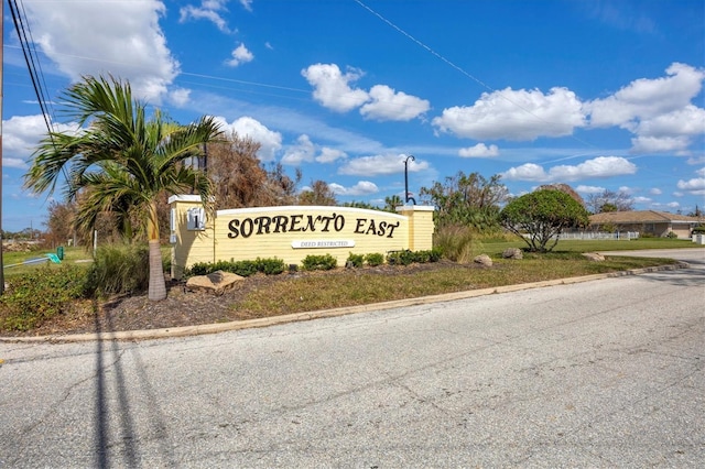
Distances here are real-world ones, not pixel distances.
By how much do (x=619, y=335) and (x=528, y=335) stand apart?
1300mm

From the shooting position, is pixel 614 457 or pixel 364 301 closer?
pixel 614 457

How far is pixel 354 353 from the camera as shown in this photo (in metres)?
5.61

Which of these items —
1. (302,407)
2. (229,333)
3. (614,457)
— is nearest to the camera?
(614,457)

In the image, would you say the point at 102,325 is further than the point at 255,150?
No

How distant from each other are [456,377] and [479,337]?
1830 mm

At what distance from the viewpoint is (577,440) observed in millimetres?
3295

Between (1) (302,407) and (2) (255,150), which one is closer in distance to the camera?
(1) (302,407)

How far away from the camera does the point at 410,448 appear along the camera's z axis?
3203 millimetres

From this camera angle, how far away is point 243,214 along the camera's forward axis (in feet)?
41.7

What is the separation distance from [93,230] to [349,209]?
7.91m

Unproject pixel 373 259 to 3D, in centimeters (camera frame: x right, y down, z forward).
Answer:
(69, 79, 1440)

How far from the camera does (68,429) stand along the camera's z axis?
11.6 ft

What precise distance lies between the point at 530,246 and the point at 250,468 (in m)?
23.0

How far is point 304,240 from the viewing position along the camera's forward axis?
1364cm

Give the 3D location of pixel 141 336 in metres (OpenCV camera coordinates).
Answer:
(-3.04, 1.47, 6.50)

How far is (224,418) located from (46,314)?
496 centimetres

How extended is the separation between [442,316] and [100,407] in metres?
5.52

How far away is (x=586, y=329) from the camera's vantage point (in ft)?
22.4

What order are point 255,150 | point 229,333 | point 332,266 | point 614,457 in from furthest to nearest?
point 255,150 → point 332,266 → point 229,333 → point 614,457

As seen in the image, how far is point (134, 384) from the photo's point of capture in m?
4.55

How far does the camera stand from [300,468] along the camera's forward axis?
116 inches

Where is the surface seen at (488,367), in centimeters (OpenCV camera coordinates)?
(151, 148, 501)
